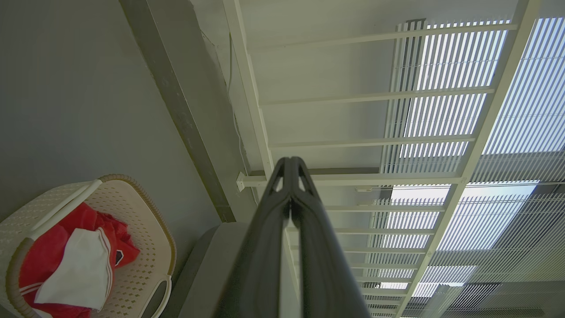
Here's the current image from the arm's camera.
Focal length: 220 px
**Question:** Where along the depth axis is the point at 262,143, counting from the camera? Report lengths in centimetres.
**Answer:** It's about 86.7 cm away.

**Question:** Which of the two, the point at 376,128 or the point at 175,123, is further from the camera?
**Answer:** The more distant is the point at 376,128.

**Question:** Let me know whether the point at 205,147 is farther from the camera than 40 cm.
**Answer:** Yes.

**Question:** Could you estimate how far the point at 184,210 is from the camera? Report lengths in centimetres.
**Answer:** Looks like 73.8 cm.

